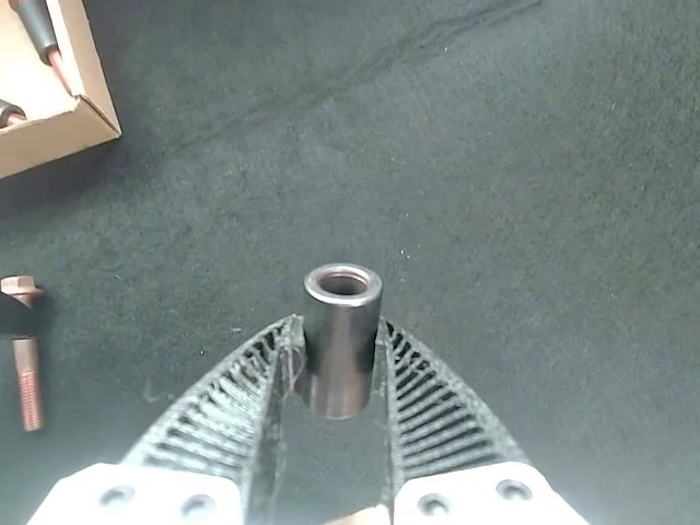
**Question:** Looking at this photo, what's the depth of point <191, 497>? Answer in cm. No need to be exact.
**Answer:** 7

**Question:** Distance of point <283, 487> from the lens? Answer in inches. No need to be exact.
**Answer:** 9

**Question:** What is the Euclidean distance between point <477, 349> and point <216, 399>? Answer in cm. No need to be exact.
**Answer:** 18

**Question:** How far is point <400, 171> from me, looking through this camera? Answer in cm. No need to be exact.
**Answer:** 28

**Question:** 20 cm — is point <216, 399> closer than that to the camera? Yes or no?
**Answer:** Yes

